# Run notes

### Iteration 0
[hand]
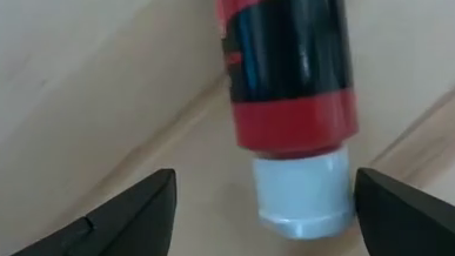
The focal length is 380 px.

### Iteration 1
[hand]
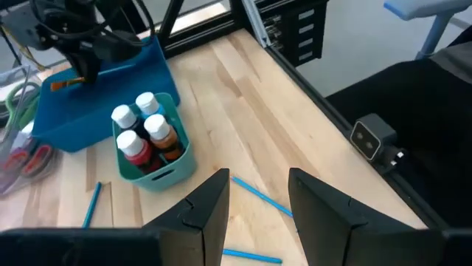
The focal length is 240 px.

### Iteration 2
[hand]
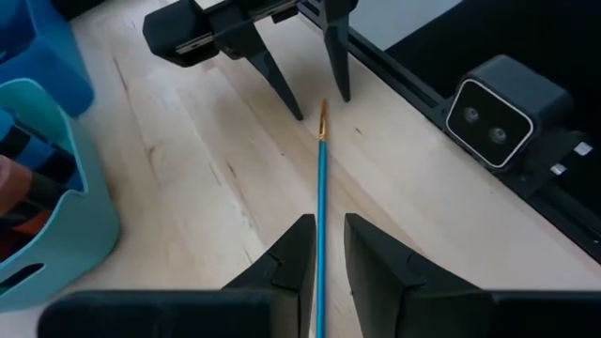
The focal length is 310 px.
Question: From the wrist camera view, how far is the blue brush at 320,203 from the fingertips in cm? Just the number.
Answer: 8.6

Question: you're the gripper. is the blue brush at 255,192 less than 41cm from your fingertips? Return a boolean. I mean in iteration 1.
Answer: true

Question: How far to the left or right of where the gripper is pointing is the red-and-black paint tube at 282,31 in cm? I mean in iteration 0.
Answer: right: 0.2

